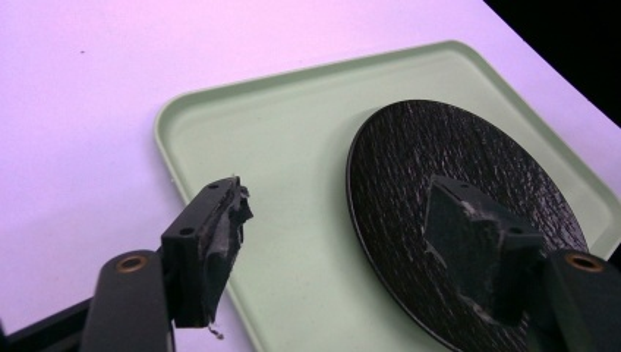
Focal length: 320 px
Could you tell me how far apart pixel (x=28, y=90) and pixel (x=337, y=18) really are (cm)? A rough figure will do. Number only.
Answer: 29
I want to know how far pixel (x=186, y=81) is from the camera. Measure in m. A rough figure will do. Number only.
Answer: 0.25
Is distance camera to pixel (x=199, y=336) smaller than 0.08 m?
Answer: no
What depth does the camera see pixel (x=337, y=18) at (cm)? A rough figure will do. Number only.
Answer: 36
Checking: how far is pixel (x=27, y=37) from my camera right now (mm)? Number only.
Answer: 222
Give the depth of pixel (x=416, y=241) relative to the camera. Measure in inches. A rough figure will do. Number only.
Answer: 9
